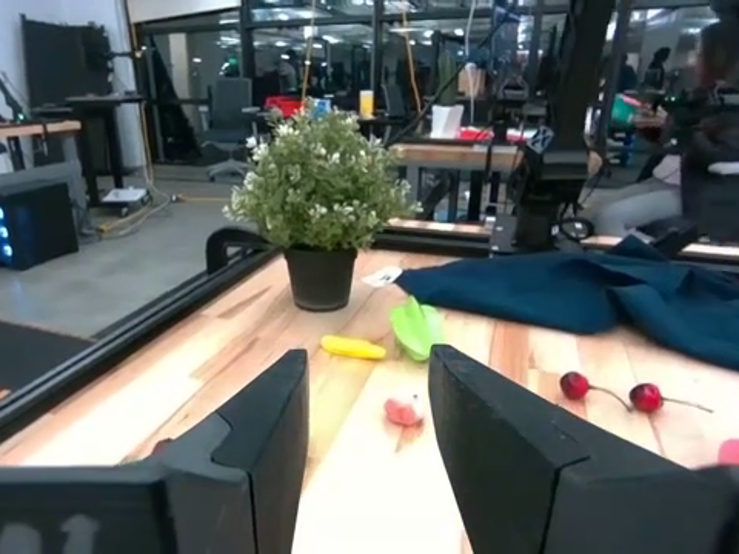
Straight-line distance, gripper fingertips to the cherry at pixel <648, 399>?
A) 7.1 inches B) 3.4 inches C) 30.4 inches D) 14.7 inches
D
